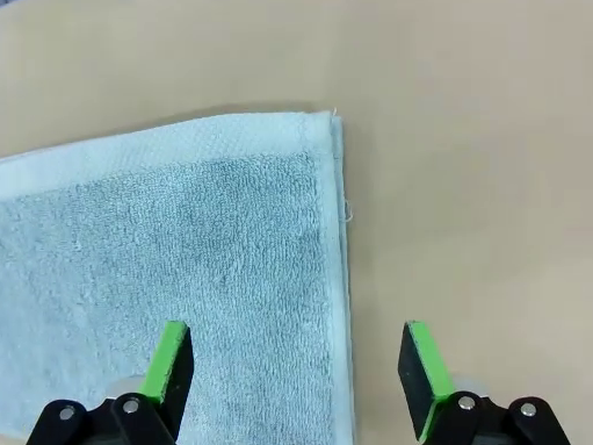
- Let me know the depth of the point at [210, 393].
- From the lens, the point at [210, 393] is about 7.8 inches away.
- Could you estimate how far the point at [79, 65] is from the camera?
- The point at [79, 65] has a depth from the camera of 7.0 inches.
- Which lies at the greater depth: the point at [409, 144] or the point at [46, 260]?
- Between the point at [46, 260] and the point at [409, 144], the one that lies farther from the camera is the point at [46, 260].
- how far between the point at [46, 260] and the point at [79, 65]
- The actual distance between the point at [46, 260] and the point at [79, 65] is close to 4.0 inches.
